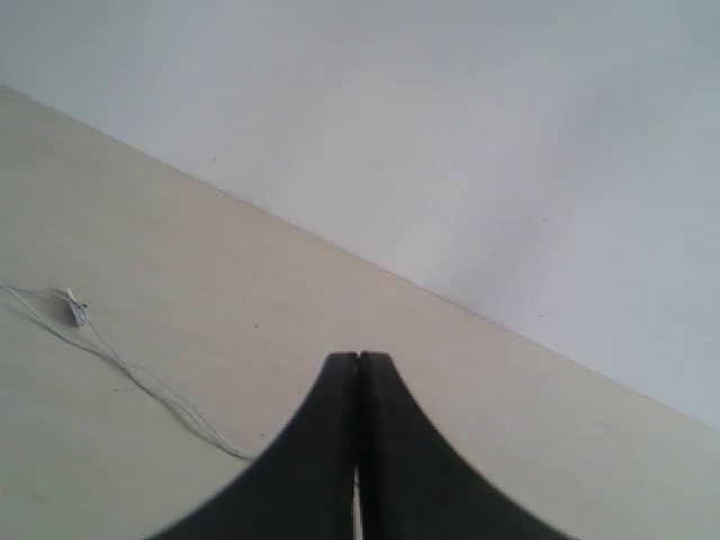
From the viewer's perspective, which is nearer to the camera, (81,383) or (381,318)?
(81,383)

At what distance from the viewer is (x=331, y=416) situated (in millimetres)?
88

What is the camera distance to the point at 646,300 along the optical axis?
2.620 ft

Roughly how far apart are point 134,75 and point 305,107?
189 mm

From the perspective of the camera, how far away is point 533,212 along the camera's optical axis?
2.363 feet

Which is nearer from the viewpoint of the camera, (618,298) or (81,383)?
(81,383)

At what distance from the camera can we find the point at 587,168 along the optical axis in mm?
695

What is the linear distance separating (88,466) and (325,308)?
11.84 inches

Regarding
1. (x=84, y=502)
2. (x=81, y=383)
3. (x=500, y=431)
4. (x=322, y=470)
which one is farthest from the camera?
(x=500, y=431)

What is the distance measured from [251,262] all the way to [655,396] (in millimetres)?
699

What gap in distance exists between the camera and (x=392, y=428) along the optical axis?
8.5 centimetres

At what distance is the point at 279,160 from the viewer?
669 mm

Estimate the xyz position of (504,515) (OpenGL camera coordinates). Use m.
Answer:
(0.017, -0.031, -0.064)

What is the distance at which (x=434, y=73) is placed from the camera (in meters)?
0.631

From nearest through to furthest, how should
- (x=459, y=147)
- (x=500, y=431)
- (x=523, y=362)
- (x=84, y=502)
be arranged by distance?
(x=84, y=502), (x=500, y=431), (x=459, y=147), (x=523, y=362)

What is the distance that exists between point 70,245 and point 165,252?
83mm

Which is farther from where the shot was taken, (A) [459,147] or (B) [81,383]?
(A) [459,147]

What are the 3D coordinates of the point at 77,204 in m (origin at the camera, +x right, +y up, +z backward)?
(-0.252, 0.037, -0.502)

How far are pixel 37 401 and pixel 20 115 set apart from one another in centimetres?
37.5

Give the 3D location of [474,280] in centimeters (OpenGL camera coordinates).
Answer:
(16.1, -5.0, -76.6)

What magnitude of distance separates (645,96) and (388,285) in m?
0.378

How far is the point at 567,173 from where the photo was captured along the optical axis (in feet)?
2.287

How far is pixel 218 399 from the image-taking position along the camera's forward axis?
39.8cm
